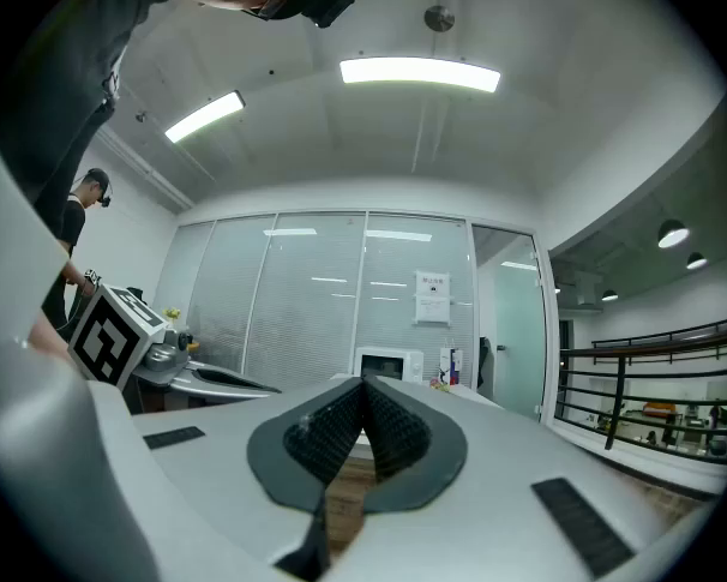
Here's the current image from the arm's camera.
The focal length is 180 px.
Input: how far is it pixel column 282, row 181 to the white microwave seen at column 386, row 366
(in meters) Number only.
Output: 2.53
Input: Is pixel column 277, row 367 or is the white microwave seen at column 386, row 366 the farther one from the camera?
Output: pixel column 277, row 367
Input: How far is pixel column 432, row 375 from where the picture was taken? (in meters) Number only.
Output: 1.41
Input: Along the viewing direction, how far away is pixel column 284, row 177? (in meters) Number only.
Output: 2.13
